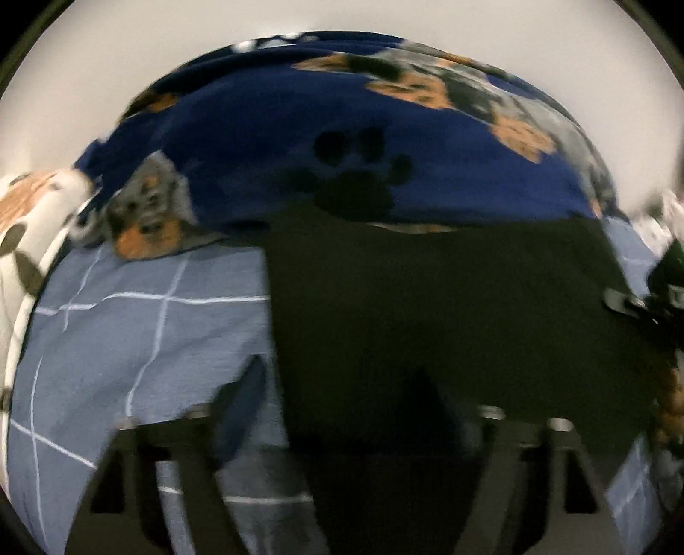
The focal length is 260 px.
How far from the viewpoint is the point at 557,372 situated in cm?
11.5

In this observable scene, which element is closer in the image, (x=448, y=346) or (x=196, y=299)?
(x=448, y=346)

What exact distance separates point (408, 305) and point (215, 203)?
0.135 meters

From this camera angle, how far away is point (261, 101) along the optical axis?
137 millimetres

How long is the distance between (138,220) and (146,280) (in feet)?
0.151

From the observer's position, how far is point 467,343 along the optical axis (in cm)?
13.0

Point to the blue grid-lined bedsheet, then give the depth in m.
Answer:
(141,325), 0.134 m

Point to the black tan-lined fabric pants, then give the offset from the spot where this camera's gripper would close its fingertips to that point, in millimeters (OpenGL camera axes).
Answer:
(449, 316), offset (60, 19, -9)

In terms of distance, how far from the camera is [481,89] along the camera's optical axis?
0.554ft

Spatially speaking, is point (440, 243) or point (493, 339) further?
point (440, 243)

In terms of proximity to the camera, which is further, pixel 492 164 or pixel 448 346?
pixel 492 164

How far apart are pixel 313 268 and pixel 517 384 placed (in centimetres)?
14.0

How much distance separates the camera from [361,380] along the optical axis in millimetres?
125

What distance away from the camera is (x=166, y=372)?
119 mm

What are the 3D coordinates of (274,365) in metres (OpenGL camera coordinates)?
(-0.036, -0.040, -0.129)

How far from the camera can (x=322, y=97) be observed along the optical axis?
0.455 feet

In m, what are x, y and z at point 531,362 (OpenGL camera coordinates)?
(0.109, -0.043, -0.120)

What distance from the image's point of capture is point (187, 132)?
0.448ft
